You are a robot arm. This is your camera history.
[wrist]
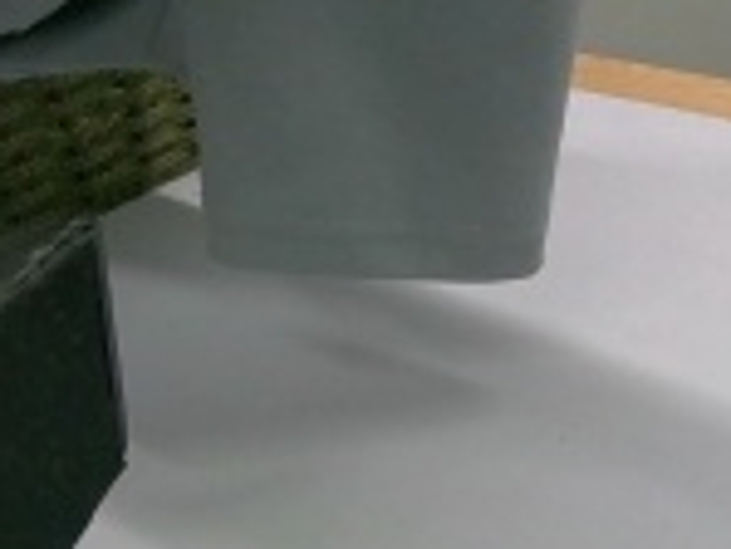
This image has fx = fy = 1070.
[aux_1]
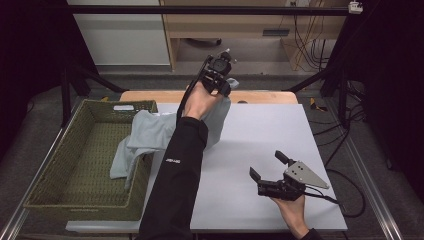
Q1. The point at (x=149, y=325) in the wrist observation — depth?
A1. It's roughly 38.2 cm from the lens.

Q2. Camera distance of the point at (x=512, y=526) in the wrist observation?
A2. Depth: 27.5 cm.

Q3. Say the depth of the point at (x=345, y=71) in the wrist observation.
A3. Somewhere near 29.7 cm.

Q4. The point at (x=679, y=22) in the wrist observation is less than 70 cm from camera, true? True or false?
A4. false

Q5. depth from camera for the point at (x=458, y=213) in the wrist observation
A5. Roughly 30.7 cm.

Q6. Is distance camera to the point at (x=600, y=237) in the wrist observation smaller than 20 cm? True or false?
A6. false

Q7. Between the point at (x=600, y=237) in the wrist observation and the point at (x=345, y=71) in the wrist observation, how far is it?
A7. ~14.2 cm

